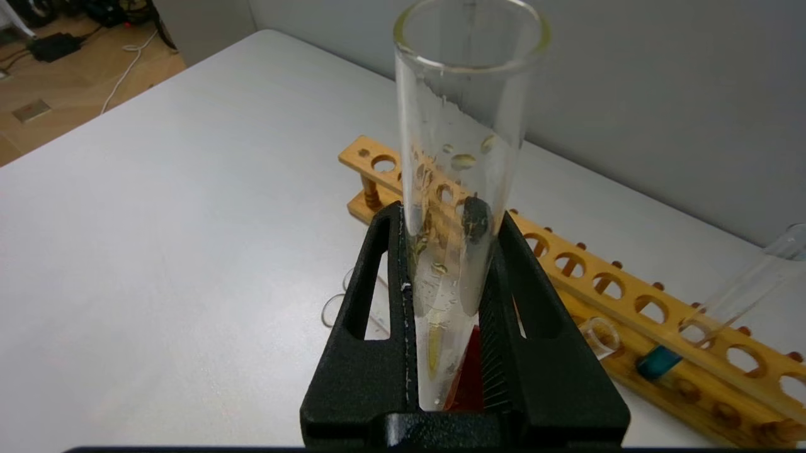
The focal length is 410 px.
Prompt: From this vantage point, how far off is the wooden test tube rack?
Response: approx. 31.6 cm

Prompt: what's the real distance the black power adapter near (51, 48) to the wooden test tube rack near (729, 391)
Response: approx. 270.7 cm

